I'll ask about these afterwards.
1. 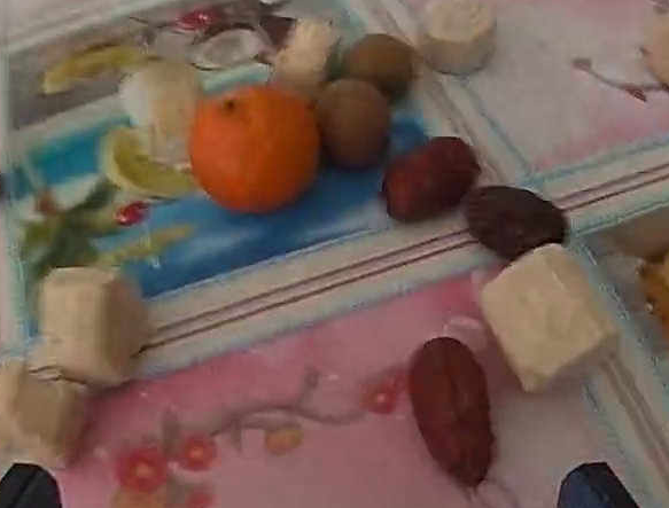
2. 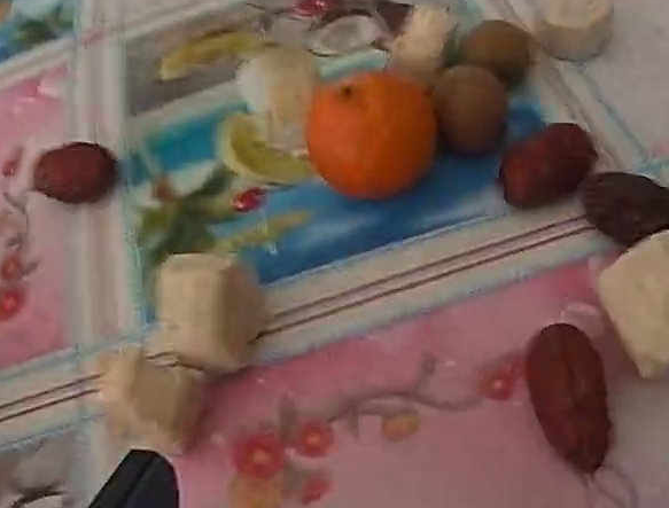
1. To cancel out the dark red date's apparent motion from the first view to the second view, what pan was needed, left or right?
Right
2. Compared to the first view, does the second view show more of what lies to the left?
Yes
